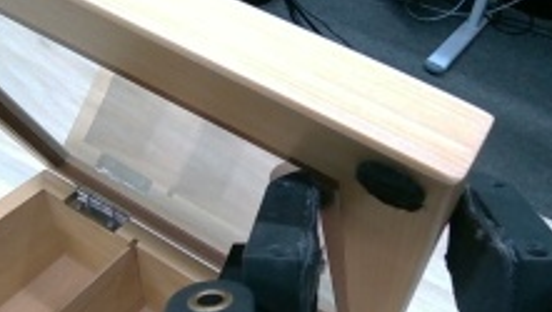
What's the camera depth reading for the spot at (505, 151)? [metres] Answer in a sentence.
That's 1.51 metres.
Who is nearer to the camera, the spot at (465, 76) or the spot at (318, 183)? Tell me briefly.
The spot at (318, 183), by the look of it.
Say the depth of the spot at (508, 48). [metres] Tell me briefly.
Approximately 1.92 metres.
